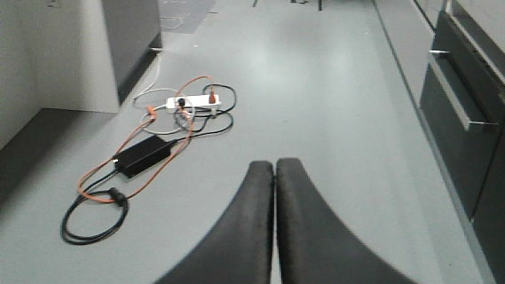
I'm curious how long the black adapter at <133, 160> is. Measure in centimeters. About 18.0 cm
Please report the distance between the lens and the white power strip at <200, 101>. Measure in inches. About 71.5 in
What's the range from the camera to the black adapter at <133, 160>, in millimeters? About 1452 mm
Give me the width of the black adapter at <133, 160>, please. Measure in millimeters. About 93 mm
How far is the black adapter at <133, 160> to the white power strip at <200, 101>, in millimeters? About 434 mm
